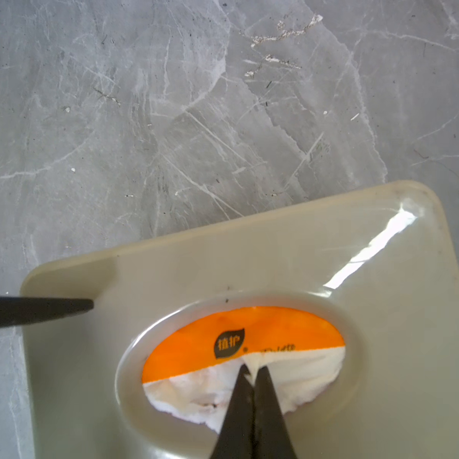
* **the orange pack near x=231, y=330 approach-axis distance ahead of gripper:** 0.02 m
